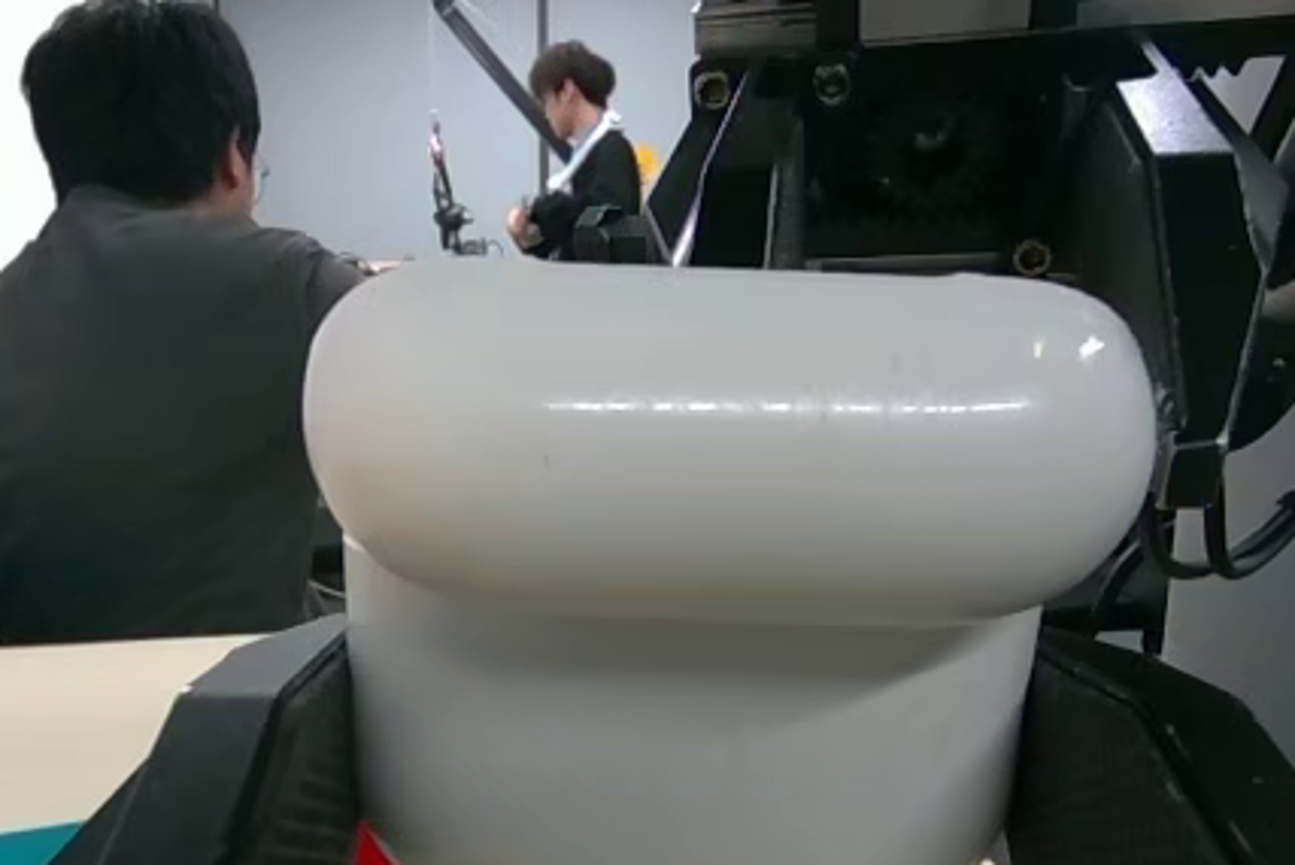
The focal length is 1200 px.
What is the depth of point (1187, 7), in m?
0.133
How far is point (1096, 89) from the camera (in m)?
0.137
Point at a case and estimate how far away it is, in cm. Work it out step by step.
Position in the image: (732, 608)
Endpoints: (349, 584), (1040, 609)
Apparent span = √((1040 − 349)² + (609 − 584)²) = 691 px
True span ≈ 4.8 cm
Depth = focal length × true span / apparent span = 1200 × 4.8 / 691 = 8.3 cm
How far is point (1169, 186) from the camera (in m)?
0.116
